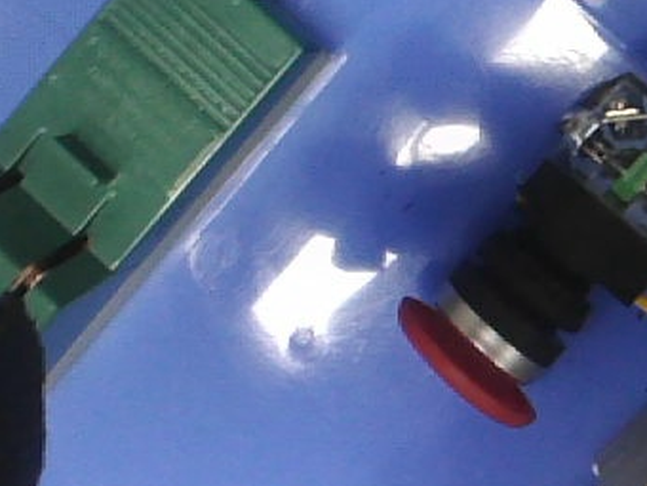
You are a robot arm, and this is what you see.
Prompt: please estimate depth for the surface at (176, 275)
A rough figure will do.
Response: Roughly 24 cm.

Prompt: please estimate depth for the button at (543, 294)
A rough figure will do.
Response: Roughly 20 cm.

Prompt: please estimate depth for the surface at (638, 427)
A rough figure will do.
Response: Roughly 22 cm.

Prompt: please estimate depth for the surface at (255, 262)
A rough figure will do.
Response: Roughly 24 cm.

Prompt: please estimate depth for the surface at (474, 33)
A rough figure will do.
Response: Roughly 22 cm.

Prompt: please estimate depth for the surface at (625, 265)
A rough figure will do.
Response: Roughly 20 cm.

